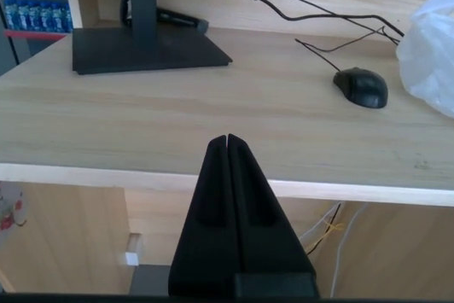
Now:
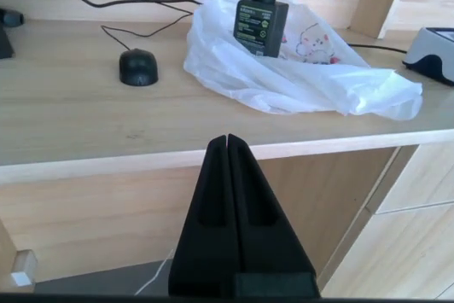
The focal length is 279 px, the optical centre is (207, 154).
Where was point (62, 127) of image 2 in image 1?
[339, 147]
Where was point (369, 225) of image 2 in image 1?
out of view
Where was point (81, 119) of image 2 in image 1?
[350, 140]
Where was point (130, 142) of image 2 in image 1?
[423, 172]
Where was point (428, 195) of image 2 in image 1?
out of view
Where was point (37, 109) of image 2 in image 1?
[298, 124]
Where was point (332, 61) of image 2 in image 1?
out of view
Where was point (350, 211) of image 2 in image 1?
out of view
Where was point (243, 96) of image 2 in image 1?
out of view
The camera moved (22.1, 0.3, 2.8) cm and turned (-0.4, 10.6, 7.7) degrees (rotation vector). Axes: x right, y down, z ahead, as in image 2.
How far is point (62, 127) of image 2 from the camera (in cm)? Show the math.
In image 1: (339, 147)
Lens distortion: small
Corrected for the turn = (339, 147) rotated by (0.4, -10.6, -7.7) degrees = (278, 132)
Shift in x = 278 - 62 = 216 px
Pixels from centre = 278 - 207 = 71 px
Depth = (focal length × move right - pixels from centre × move ahead) / shift = (279 × 22.1 - 71 × 2.8) / 216 = (6165.9 - 198.8) / 216 = 5967.1 / 216 = 27.6 cm
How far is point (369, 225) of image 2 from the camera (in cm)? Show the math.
In image 1: out of view, so can't triangulate
Estimated depth ≈ 42.6 cm
